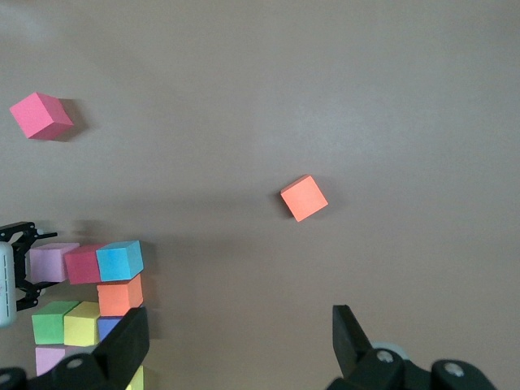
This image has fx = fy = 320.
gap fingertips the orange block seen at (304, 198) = 0.400 metres
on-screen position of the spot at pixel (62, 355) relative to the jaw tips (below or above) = below
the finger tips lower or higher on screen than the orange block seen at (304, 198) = lower
